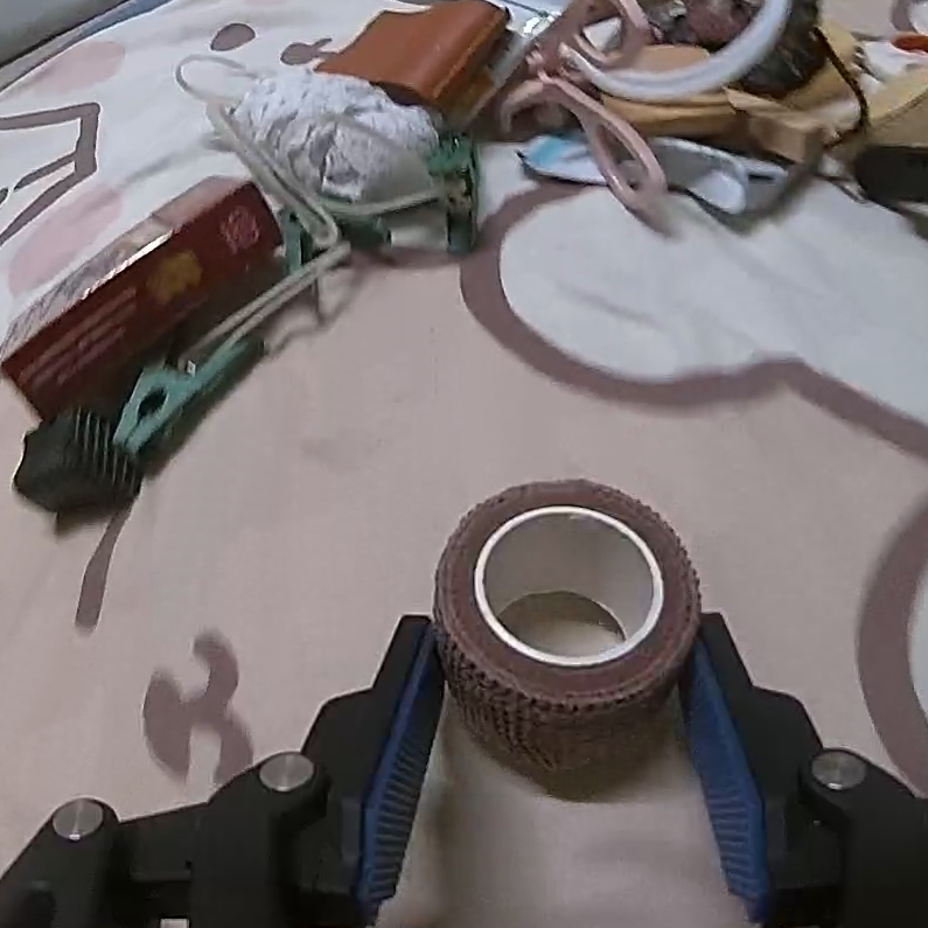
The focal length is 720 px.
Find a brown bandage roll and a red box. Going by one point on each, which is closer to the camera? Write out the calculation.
Brown bandage roll: at (564, 604), depth: about 12.2 cm
Red box: at (214, 241), depth: about 17.3 cm
Compare the depths: 12.2 < 17.3
Closer: brown bandage roll
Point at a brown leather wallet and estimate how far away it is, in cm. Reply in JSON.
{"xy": [428, 56], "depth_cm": 21.1}
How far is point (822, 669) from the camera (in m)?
0.131
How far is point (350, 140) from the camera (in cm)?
19.7
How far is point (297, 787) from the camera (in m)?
0.072
